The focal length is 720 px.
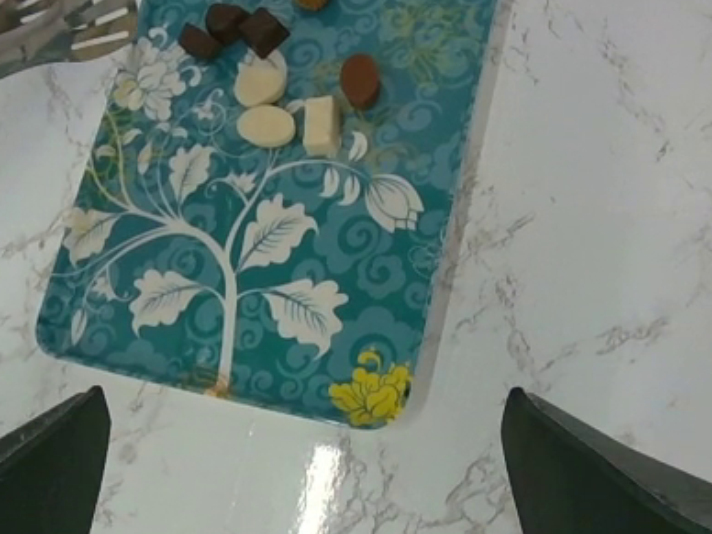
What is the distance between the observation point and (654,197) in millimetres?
405

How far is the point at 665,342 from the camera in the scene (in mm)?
379

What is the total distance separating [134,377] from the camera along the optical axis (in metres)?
0.448

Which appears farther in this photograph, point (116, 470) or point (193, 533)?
point (116, 470)

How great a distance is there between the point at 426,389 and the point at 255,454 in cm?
10.9

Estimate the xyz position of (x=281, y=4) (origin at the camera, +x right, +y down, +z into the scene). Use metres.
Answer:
(-0.053, -0.186, 0.518)

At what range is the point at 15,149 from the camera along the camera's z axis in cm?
55.7

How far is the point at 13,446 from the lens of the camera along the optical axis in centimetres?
10.6

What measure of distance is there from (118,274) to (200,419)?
0.400ft

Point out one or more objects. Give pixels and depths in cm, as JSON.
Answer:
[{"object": "chocolate", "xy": [267, 79], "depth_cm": 47.9}]

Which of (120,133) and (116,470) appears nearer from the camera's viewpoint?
(116,470)

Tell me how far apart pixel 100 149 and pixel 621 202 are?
35.3 cm

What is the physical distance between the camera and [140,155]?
1.679ft

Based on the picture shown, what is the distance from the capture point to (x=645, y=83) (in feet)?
1.403

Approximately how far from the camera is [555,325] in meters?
0.397

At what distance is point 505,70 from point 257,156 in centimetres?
16.7

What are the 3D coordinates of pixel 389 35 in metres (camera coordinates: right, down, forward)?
(0.022, -0.151, 0.483)
